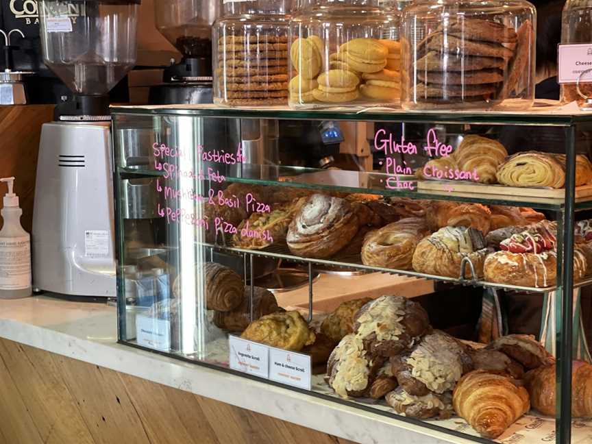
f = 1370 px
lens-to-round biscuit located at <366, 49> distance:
205 centimetres
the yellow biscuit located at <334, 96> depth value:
208 centimetres
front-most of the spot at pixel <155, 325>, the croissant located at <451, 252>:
The croissant located at <451, 252>
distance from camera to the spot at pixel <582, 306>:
188 centimetres
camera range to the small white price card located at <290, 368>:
217 centimetres
